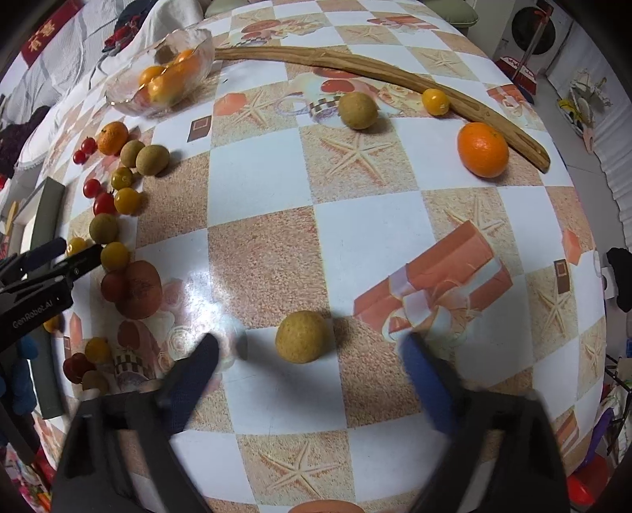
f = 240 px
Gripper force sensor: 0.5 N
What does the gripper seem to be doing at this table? It seems to be reaching for a round brownish fruit, perhaps to sort or gather the produce.
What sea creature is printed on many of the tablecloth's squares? Starfish
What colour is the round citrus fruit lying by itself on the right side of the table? That citrus fruit is orange.
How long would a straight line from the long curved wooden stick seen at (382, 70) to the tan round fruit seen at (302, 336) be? Approximately 207 mm
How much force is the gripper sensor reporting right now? 0.5 N
